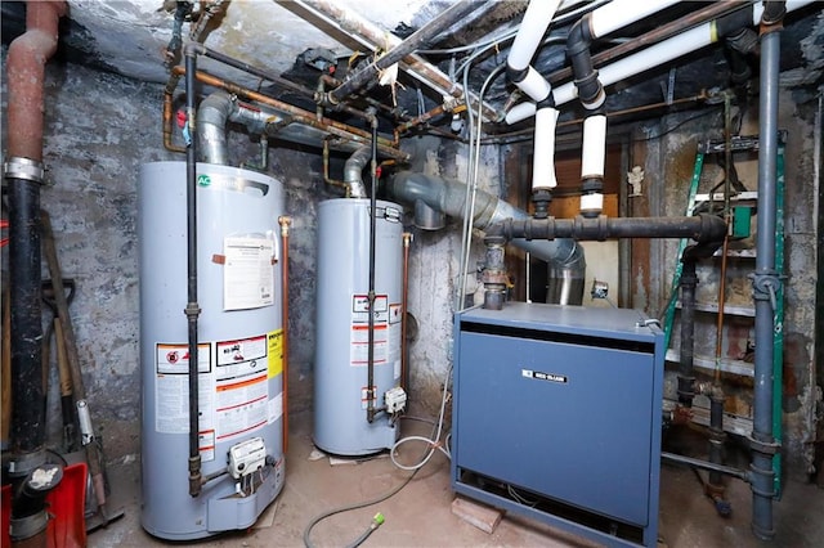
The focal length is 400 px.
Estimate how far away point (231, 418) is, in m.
1.574
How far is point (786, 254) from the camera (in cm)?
193.7
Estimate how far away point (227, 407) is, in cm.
156.2
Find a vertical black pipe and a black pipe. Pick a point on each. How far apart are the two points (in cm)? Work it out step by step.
Vertical black pipe: pixel (766, 288), depth ≈ 145.0 cm
Black pipe: pixel (192, 265), depth ≈ 145.3 cm
Gap in the image plane ≈ 208.5 cm
Depth gap = 145.3 - 145.0 = 0.3 cm
Total distance = √(gap in the image plane² + depth gap²) = √(208.5² + 0.3²) = 208.5 cm
